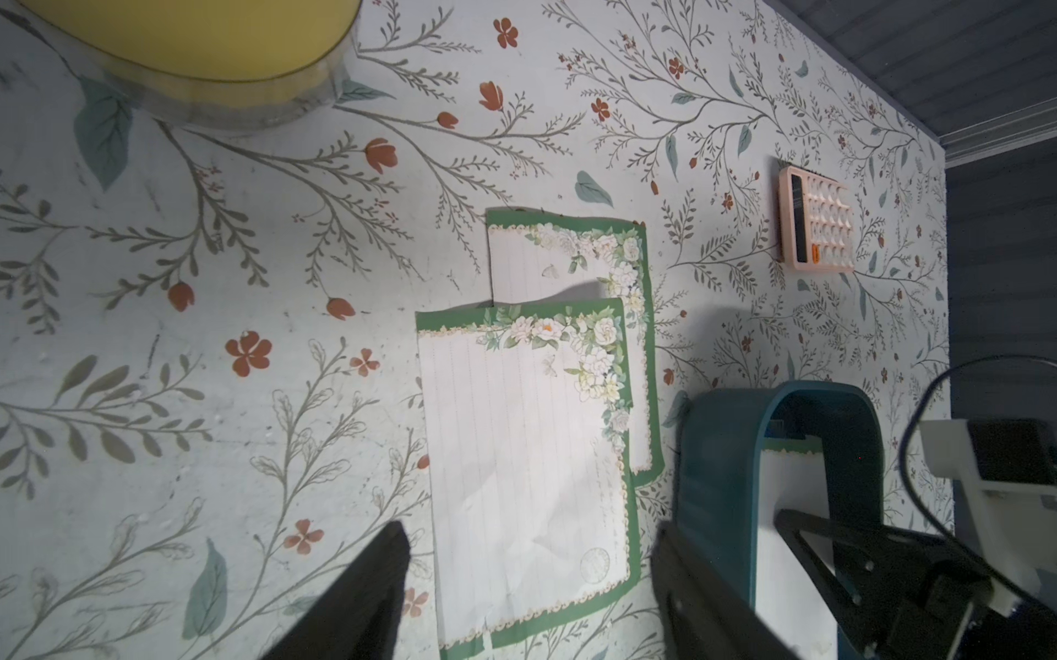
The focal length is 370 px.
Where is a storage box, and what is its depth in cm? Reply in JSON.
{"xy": [720, 485], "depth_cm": 22.8}
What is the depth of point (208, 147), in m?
0.153
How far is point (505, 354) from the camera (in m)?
0.209
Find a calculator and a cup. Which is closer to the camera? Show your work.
Calculator: pixel (815, 223), depth ≈ 34.4 cm
Cup: pixel (200, 40), depth ≈ 10.3 cm
Depths: 10.3 < 34.4
Closer to the camera: cup
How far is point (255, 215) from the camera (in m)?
0.159
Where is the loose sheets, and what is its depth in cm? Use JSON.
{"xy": [526, 457], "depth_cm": 21.2}
